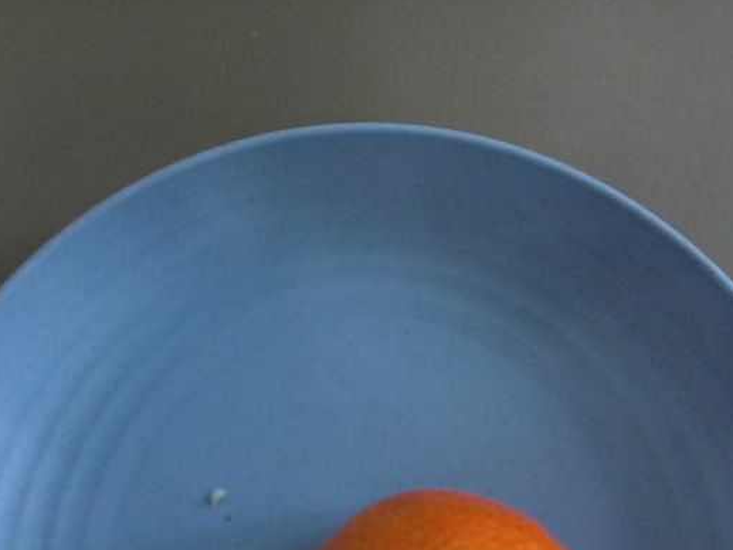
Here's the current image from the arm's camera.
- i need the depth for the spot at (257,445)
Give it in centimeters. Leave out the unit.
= 17.9
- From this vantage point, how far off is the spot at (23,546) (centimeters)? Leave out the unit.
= 17.0
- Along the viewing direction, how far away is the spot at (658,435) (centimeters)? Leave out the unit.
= 17.1
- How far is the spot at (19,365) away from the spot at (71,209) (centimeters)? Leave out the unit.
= 5.5
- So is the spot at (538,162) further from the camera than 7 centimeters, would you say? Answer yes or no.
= Yes.
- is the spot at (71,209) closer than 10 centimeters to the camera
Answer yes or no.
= No.
